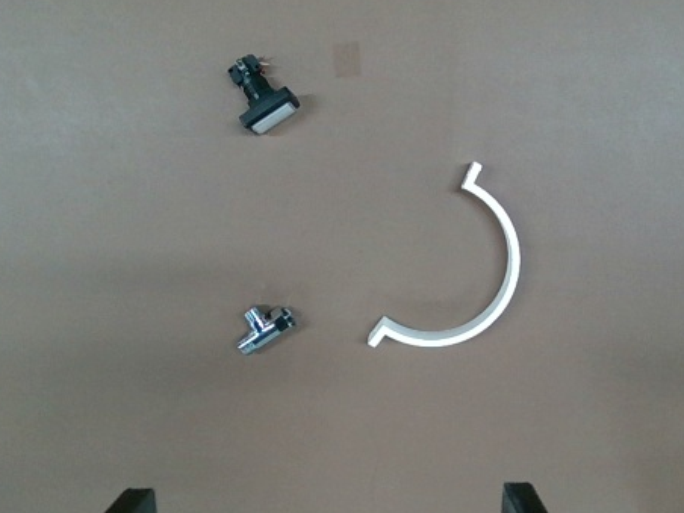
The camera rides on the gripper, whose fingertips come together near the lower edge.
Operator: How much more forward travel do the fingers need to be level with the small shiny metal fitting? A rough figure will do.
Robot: 0.39 metres.
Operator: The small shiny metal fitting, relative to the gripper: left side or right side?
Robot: Left.
